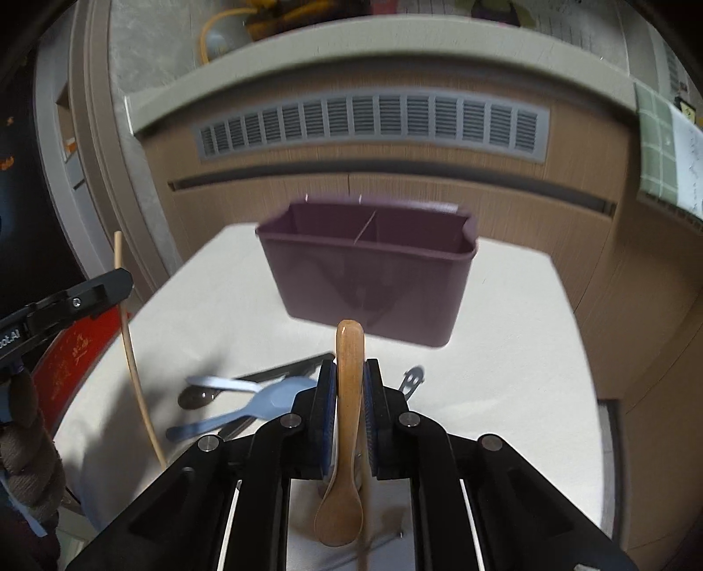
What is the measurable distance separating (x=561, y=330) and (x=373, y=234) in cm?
23.8

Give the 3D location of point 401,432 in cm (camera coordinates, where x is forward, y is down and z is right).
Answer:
(7.1, 4.0, 1.5)

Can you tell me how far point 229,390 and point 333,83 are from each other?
39.8 cm

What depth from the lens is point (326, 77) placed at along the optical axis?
28.4 centimetres

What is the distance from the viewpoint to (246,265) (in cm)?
38.1

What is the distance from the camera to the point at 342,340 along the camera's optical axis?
0.374 feet

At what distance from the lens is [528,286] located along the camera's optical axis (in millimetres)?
292

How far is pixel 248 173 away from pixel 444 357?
1.439 feet

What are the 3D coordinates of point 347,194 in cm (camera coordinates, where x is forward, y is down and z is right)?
(40.4, -16.1, -0.5)

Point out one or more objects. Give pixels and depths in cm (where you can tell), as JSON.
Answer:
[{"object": "metal opener", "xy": [411, 379], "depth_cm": 22.1}, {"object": "white-handled spoon", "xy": [230, 384], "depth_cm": 22.2}, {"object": "white tablecloth", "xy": [505, 374], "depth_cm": 21.0}, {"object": "blue spoon", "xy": [259, 406], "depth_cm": 19.4}, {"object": "wooden spoon", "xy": [345, 444]}]

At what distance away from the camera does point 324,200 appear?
269mm

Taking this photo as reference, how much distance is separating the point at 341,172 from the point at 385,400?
38.0 cm

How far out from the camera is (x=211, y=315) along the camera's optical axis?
1.003 ft

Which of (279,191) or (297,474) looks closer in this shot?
(297,474)

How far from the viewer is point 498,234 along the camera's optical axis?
361 mm

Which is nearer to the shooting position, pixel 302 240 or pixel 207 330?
pixel 302 240

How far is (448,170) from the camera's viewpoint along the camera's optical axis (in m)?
0.33

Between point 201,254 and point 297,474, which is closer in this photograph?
point 297,474
